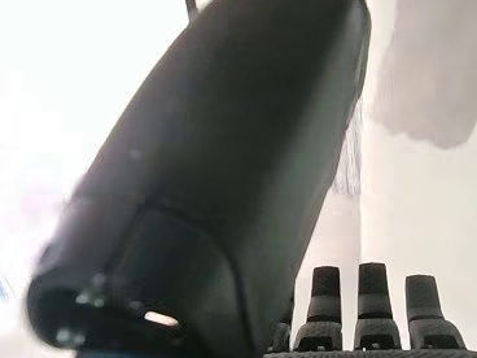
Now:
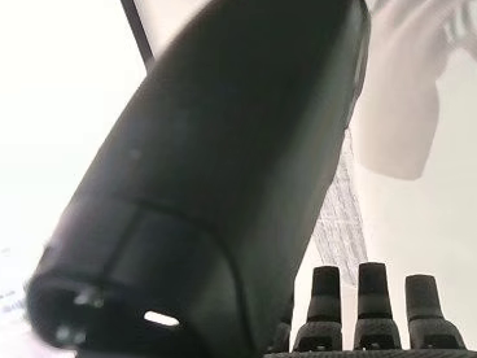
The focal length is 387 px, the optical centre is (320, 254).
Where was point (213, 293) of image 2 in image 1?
on the gripper
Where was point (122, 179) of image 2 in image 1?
on the gripper
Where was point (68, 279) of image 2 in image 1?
on the gripper
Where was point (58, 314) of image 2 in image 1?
on the gripper
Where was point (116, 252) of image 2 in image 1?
on the gripper
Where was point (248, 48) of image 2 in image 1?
on the gripper
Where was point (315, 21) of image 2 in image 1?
on the gripper
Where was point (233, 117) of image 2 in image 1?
on the gripper
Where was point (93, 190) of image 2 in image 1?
on the gripper
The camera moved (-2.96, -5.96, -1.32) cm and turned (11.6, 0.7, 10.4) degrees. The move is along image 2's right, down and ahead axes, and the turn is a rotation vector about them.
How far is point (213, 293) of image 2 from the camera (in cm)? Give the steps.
Match in image 1: it moves with the camera, so can't triangulate
Estimated depth ~ 5.1 cm
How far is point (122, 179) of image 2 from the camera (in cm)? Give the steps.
Match in image 1: it moves with the camera, so can't triangulate
Estimated depth ~ 5.2 cm
